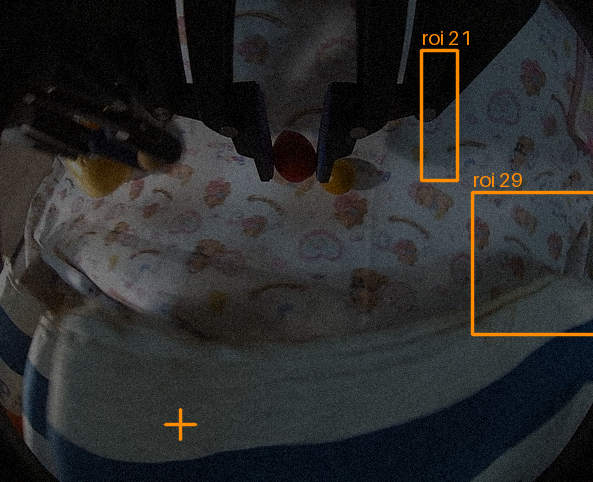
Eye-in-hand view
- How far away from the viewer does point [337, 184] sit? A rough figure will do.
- 17 centimeters.
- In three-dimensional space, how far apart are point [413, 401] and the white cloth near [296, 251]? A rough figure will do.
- 14 centimeters.
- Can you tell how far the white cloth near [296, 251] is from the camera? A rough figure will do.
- 18 centimeters.
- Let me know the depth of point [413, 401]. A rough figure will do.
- 6 centimeters.
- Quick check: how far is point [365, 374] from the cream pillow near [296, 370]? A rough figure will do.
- 3 centimeters.
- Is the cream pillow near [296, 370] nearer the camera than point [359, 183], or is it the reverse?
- The cream pillow near [296, 370].
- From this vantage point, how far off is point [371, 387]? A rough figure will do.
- 7 centimeters.
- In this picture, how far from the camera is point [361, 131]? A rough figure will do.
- 8 centimeters.
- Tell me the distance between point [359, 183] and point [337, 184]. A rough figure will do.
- 3 centimeters.
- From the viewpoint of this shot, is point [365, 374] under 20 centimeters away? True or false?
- True.
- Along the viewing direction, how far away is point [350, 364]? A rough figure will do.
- 8 centimeters.
